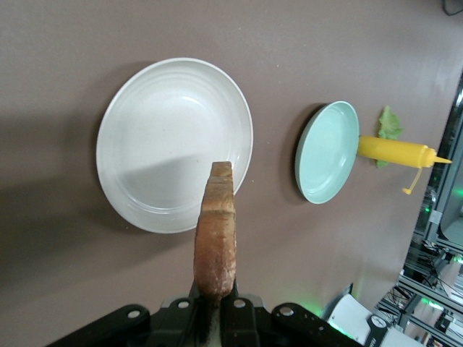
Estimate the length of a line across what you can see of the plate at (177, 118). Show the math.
Real span ~ 20.1 cm
Edge pixels: (107, 199), (238, 87)
Span in the image = sqrt((238 - 107)**2 + (199 - 87)**2) = 172 px
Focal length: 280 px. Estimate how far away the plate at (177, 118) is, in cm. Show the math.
Distance = focal length * real span / span in the image = 280 * 20.1 / 172 = 32.7 cm
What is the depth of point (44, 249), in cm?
27.5
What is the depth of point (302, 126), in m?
0.508
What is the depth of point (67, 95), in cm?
25.4
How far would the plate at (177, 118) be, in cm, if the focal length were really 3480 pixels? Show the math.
Distance = focal length * real span / span in the image = 3480 * 20.1 / 172 = 406.7 cm
